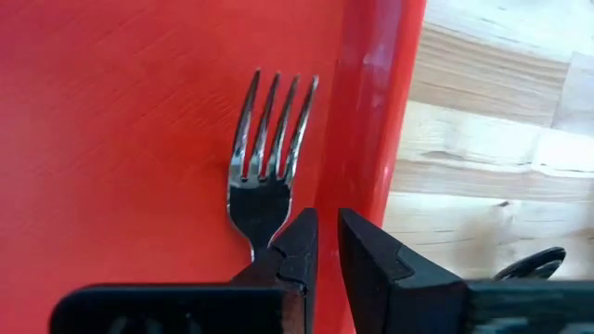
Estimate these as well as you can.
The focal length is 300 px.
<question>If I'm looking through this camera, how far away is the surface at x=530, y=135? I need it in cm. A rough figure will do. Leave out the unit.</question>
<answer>17</answer>
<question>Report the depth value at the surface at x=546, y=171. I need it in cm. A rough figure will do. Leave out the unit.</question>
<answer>18</answer>
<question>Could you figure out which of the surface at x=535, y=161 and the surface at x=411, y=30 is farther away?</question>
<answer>surface at x=535, y=161</answer>
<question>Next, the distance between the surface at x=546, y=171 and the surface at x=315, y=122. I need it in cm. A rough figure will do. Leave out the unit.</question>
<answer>16</answer>
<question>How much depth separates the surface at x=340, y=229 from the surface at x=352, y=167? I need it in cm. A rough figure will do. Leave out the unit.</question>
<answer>2</answer>
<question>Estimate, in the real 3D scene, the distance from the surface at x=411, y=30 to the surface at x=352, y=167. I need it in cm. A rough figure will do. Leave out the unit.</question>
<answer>6</answer>
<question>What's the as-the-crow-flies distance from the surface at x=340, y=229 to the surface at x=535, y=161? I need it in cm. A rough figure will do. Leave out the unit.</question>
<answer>15</answer>
